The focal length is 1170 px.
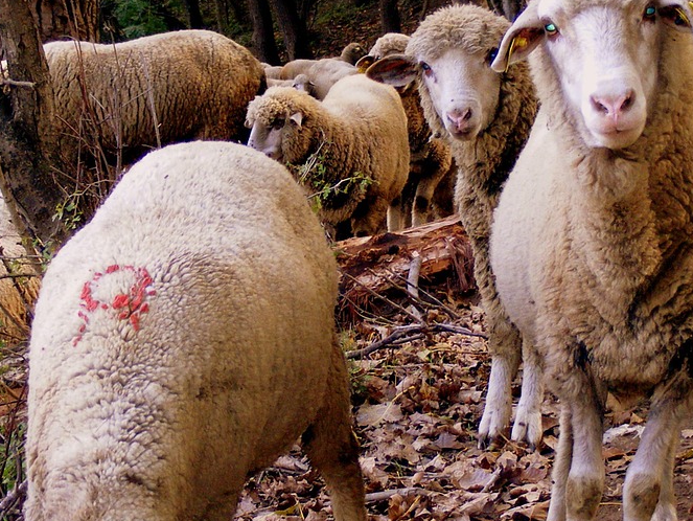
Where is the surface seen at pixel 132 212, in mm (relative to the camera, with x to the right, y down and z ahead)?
(-739, -164, 4053)

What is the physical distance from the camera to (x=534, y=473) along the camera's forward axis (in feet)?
18.3

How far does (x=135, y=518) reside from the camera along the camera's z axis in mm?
3171

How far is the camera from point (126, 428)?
330 cm

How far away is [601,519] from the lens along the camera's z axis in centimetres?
499

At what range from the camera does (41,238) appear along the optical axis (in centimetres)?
530

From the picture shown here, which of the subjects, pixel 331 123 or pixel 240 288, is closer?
pixel 240 288

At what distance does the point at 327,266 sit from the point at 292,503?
159 cm

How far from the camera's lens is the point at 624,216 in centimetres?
381

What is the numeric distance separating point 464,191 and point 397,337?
120 cm

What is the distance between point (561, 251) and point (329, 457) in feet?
3.94

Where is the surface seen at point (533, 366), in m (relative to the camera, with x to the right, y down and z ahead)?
(0.94, 0.53, 5.89)

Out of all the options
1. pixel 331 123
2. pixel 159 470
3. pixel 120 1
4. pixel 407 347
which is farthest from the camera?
pixel 120 1

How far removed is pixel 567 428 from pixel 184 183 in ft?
5.64

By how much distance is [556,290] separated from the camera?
4014 millimetres

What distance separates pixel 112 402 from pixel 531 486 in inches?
103

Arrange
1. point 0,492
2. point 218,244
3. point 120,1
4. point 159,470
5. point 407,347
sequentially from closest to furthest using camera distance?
point 159,470 → point 218,244 → point 0,492 → point 407,347 → point 120,1

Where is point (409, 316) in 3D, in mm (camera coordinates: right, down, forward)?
(398, 354, 7450)

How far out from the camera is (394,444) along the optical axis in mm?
5975

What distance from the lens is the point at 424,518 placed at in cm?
516

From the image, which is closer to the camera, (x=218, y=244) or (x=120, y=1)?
(x=218, y=244)

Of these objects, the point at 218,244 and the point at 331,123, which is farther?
the point at 331,123

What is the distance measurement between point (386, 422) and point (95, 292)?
112 inches
